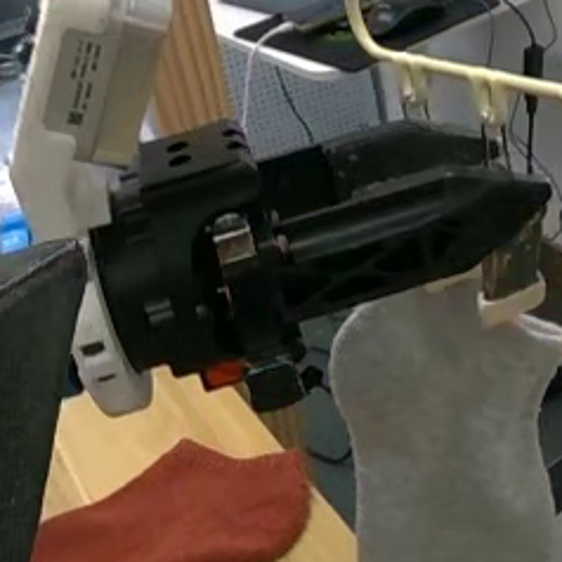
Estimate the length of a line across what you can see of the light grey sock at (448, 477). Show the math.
Physical size ≈ 7.2 cm
Endpoints: (357, 475), (545, 480)
Size in the image = √((545 - 357)² + (480 - 475)²) = 188 px
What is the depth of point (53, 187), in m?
0.222
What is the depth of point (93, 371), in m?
0.235
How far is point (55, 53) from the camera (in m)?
0.208
